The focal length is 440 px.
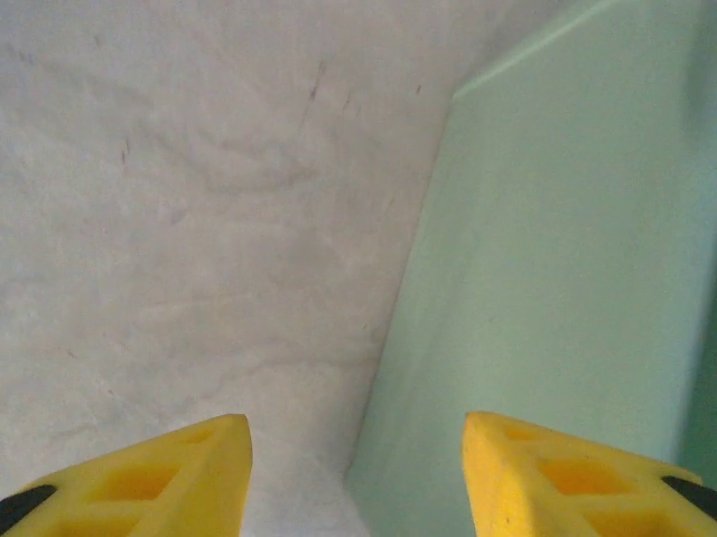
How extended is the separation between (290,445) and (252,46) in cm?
24.1

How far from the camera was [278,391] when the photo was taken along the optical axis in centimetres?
26.6

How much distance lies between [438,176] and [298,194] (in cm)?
9.9

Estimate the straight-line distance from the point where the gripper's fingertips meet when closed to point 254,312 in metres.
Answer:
0.177

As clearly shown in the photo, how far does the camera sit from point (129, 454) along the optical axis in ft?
0.236

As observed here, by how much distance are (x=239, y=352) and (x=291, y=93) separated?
159 mm

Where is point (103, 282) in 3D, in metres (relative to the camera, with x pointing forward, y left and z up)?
(0.228, 0.130, -0.007)

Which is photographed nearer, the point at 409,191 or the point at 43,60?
the point at 43,60

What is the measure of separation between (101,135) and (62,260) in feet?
0.220

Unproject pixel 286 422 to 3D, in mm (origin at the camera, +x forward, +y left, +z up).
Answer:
(268, 40, -93)

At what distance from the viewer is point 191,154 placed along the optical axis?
0.802 ft

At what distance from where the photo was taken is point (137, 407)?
23.5 centimetres

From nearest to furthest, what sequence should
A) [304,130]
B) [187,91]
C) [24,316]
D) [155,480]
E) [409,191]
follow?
[155,480] → [24,316] → [187,91] → [304,130] → [409,191]

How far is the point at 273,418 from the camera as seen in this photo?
10.43 inches

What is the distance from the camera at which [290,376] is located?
0.882 feet

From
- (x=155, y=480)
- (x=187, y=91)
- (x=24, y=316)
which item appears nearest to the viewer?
(x=155, y=480)

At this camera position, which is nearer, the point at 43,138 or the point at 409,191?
the point at 43,138

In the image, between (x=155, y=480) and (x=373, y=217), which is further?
(x=373, y=217)

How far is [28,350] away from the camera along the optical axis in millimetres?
216

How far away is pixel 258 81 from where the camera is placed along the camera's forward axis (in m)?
0.258

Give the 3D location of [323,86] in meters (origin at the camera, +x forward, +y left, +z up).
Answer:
(0.274, 0.018, 0.115)

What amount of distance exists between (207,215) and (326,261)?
76 millimetres

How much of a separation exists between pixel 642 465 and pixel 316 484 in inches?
9.62

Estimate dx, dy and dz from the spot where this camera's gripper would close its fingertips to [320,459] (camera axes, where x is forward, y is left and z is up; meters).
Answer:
(0.184, 0.020, -0.085)

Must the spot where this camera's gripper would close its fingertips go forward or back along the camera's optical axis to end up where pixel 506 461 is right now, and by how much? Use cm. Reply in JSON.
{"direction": "back", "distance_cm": 2.4}

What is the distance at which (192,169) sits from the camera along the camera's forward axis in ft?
0.803

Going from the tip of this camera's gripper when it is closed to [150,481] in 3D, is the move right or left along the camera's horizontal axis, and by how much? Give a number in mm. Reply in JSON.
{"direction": "left", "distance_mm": 34}
